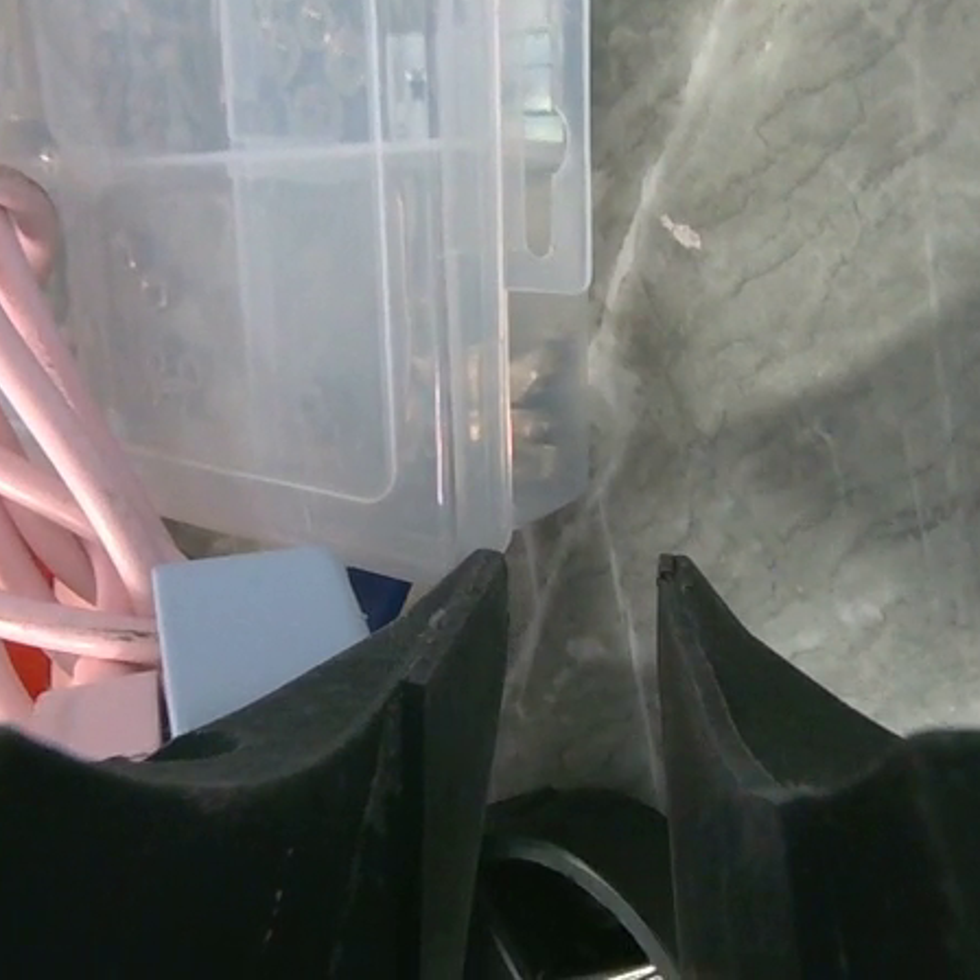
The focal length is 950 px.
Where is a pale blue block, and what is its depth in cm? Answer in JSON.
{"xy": [259, 609], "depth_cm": 14.3}
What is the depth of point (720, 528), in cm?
17.0
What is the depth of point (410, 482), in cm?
19.3
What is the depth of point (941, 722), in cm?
15.7
